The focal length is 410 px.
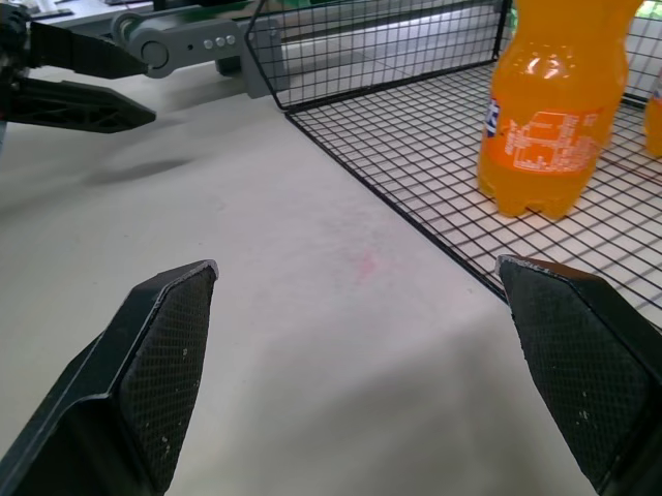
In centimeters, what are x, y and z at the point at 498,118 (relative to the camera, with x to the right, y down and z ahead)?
(8.8, -6.6, 20.8)

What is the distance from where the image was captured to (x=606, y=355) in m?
0.065

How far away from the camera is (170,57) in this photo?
347mm

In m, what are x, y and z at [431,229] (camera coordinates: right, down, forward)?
(0.060, -0.010, 0.231)

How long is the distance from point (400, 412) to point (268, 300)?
0.271ft

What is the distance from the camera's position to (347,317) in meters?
0.182

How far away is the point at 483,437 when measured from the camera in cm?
12.7

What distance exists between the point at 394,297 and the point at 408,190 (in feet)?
0.308

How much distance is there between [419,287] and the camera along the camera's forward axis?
195 mm

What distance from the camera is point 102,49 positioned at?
29.3 centimetres

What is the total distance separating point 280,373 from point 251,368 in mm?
12

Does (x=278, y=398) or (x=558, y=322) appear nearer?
(x=558, y=322)

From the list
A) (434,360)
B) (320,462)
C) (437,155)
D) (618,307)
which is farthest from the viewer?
(437,155)

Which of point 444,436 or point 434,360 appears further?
point 434,360

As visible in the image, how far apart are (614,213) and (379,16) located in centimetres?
31.6

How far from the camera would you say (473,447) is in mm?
124

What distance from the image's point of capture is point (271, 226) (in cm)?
24.0

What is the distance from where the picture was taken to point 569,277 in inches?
2.98

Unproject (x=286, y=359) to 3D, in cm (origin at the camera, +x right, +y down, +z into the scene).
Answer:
(-1.6, 4.5, 16.5)

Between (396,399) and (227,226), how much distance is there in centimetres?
14.6

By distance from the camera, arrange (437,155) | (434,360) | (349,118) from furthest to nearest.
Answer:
(349,118) → (437,155) → (434,360)

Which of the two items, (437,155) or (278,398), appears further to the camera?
(437,155)

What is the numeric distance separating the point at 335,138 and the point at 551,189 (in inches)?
6.52
